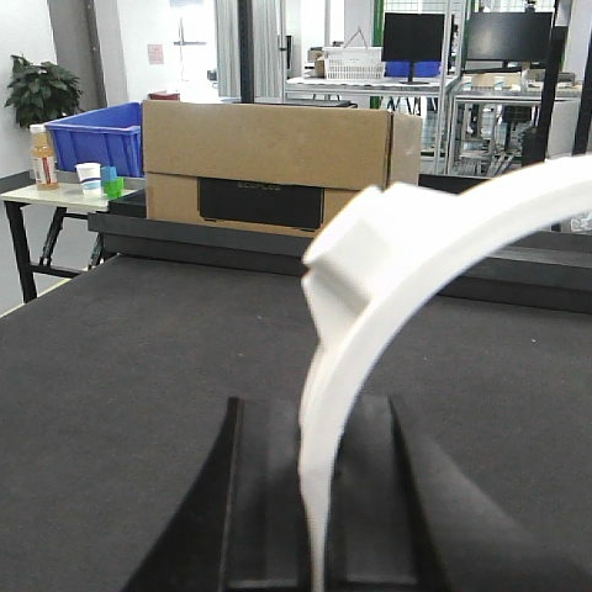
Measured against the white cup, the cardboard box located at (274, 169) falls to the right in the image.
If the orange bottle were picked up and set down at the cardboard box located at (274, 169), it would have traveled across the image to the right.
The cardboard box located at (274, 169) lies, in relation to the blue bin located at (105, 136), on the right side of it in the image.
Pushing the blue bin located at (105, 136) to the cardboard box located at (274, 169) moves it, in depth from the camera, closer
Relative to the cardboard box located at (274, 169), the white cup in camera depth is farther.
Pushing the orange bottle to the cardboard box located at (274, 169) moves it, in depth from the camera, closer
